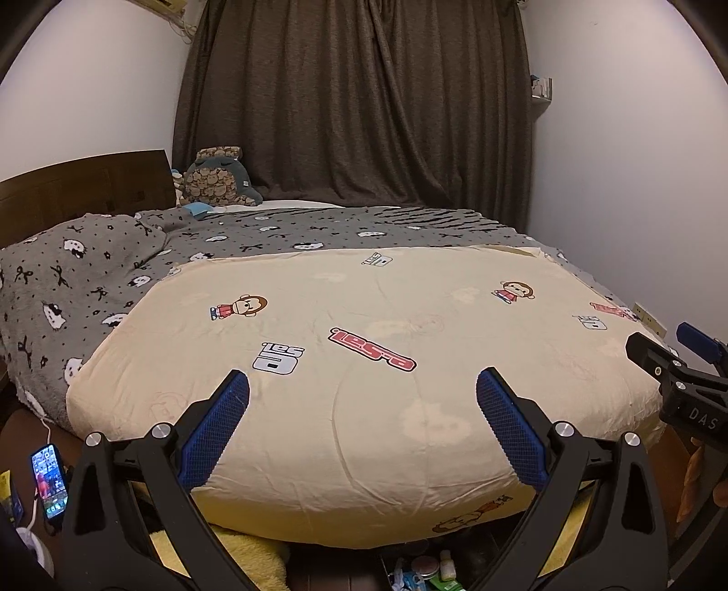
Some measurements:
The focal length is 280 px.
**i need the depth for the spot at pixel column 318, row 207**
Around 5.0 feet.

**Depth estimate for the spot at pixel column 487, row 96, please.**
The spot at pixel column 487, row 96 sits about 4.7 feet away.

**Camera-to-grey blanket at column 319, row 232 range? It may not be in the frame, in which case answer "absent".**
It's roughly 3.1 feet from the lens.

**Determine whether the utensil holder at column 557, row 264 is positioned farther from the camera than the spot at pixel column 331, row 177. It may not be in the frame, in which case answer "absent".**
absent

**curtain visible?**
yes

